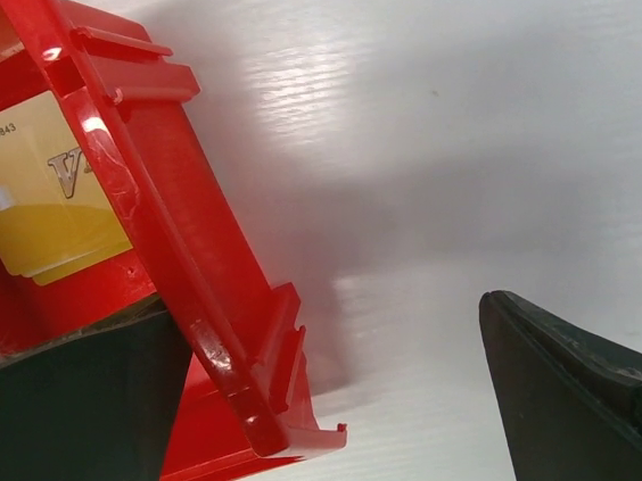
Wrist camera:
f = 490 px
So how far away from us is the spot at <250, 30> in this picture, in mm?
about 179 mm
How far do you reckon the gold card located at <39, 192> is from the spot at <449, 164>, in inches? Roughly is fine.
about 6 in
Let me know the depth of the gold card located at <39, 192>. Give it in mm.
about 182 mm
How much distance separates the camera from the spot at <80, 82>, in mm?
about 106 mm
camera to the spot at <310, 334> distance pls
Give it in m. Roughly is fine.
about 0.21 m
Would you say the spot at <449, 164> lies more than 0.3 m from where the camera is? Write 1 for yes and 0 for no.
0
